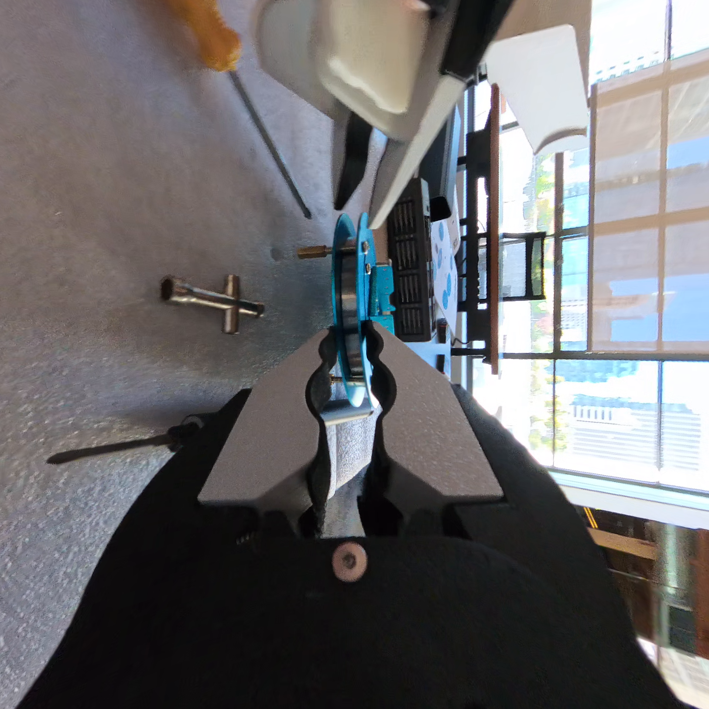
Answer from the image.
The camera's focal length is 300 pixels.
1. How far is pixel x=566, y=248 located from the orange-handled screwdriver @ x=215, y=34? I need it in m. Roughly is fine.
3.70
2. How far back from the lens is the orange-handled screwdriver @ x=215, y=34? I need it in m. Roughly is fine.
0.12
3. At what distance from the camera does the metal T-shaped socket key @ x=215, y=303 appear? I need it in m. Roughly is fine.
0.12
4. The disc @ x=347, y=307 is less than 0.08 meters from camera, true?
no
